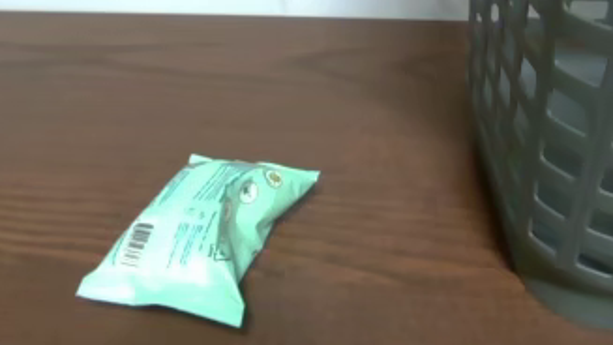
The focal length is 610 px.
1. If I'm looking through this camera, how far away is the point at [122, 2]? Answer in mm. Reply in plain English.
The point at [122, 2] sits about 615 millimeters away.
2. How far from the camera would you say the point at [287, 164] is? Answer in mm. Reply in plain English.
Maybe 415 millimeters.
3. Farther one, the point at [482, 295] or the point at [407, 29]? Reply in plain English.
I think the point at [407, 29].
4. Depth reading at the point at [482, 165]? Answer in mm. Reply in plain English.
Roughly 414 millimeters.
5. Along the viewing direction, how far away is the point at [533, 257]? Answer in mm. Reply in plain English.
Roughly 297 millimeters.
6. What's the distance from my viewpoint to the point at [591, 201]? Answer in mm. Reply in plain English.
That's 245 millimeters.
